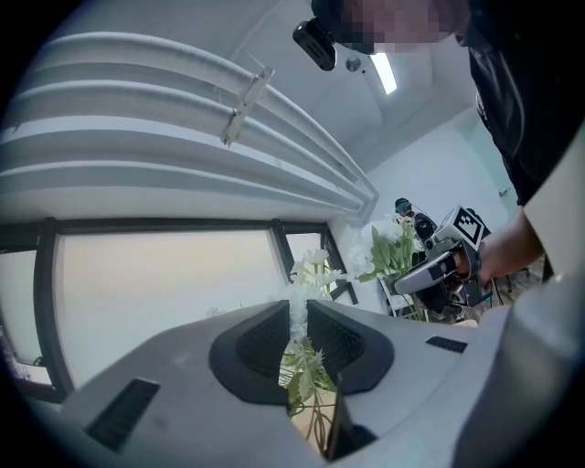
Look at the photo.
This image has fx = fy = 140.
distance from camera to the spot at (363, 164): 2.351 metres
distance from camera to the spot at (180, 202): 0.587 metres
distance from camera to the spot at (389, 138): 1.927 metres
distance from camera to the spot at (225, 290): 0.795 metres
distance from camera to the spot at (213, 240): 0.891 metres
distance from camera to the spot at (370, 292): 1.567 metres
